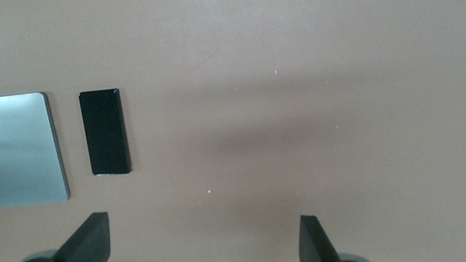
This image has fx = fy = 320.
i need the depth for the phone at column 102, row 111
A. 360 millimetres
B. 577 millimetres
B. 577 millimetres
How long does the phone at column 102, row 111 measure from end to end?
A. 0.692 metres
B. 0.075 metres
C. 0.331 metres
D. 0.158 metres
D. 0.158 metres
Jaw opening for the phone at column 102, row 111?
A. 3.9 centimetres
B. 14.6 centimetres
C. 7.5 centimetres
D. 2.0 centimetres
C. 7.5 centimetres
